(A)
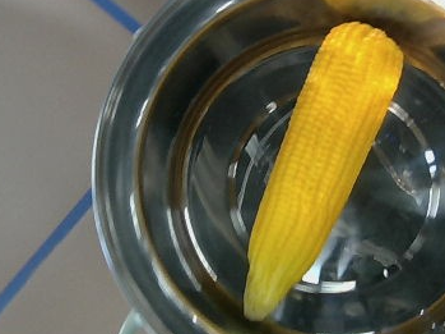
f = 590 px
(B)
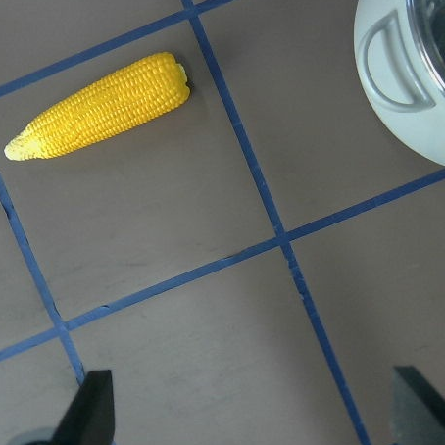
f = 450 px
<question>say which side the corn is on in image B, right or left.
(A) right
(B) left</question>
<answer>(B)</answer>
